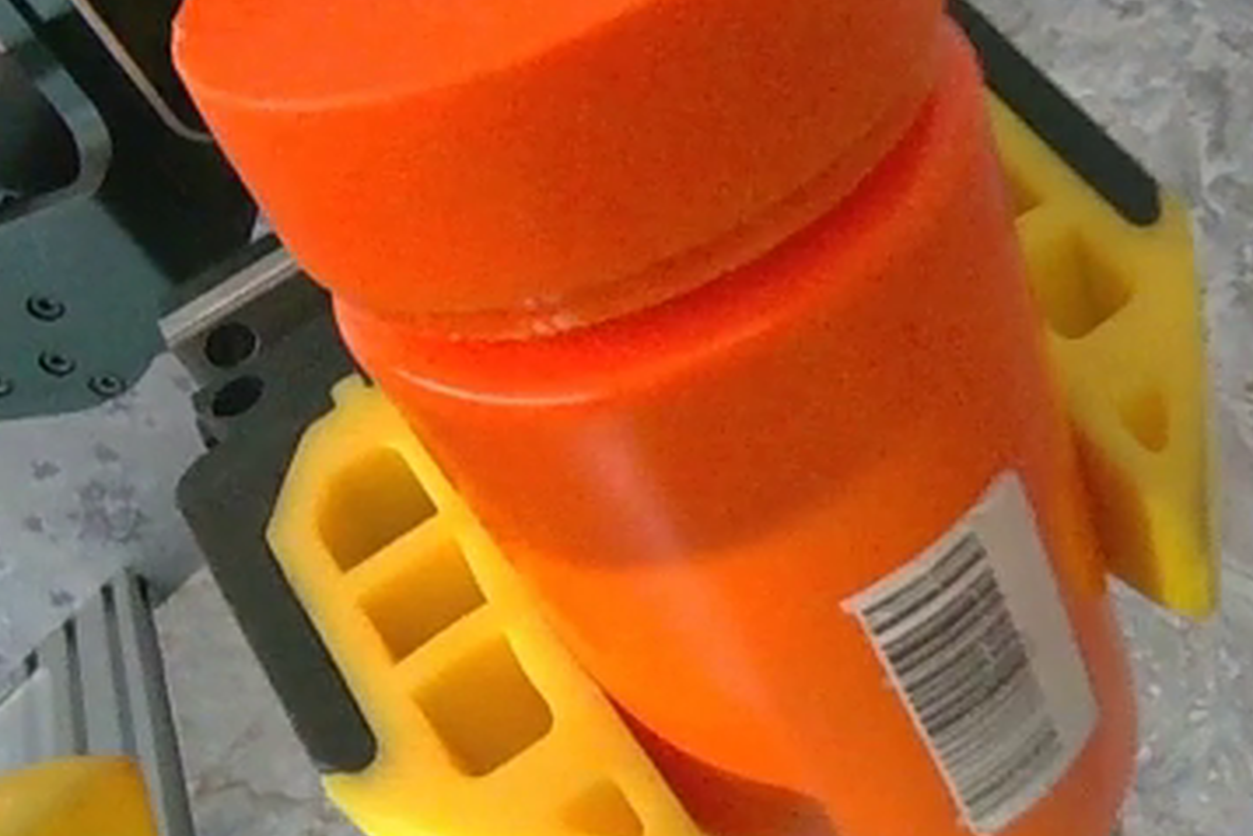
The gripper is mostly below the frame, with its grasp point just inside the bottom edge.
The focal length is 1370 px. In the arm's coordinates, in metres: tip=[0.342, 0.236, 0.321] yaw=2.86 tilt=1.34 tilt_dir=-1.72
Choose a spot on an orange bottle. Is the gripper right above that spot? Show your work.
Orange bottle: pixel (589, 75)
Spot straight below the gripper: below the picture
Gap right in the picture ≈ 0.020 m
Gap up in the picture ≈ 0.013 m
Picture right, in the arm's axes = (cos(yaw), sin(yaw)) = (cos(2.86), sin(2.86)) = (-0.961, 0.278)
Picture up, in the arm's axes = (-sin(yaw), cos(yaw)) = (-0.278, -0.961)
Move = gap right * picture right + gap up * picture up = 0.020 * (-0.961, 0.278) + 0.013 * (-0.278, -0.961) = (-0.023, -0.007) m
Goal = tip + move = (0.342, 0.236) + (-0.023, -0.007) = (0.319, 0.229) m
Length of the move = sqrt((-0.023)^2 + (-0.007)^2) = 0.024 m
Lined up (within 0.02 m)? 0.024 >= 0.02, so no
